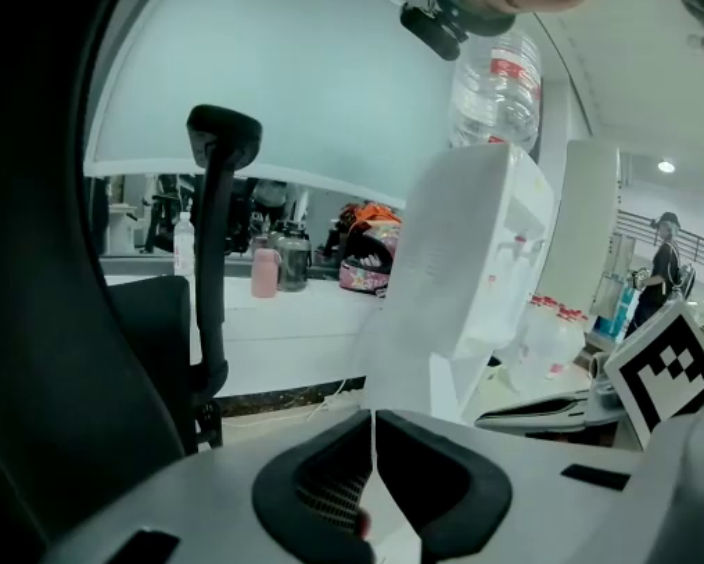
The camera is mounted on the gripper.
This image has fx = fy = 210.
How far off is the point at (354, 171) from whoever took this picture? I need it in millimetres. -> 843 millimetres
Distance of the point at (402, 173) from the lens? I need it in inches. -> 37 inches
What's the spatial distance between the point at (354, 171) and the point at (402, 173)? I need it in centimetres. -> 25 centimetres
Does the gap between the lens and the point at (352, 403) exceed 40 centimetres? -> Yep
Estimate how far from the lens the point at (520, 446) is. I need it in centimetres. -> 5 centimetres
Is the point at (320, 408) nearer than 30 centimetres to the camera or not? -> Nope
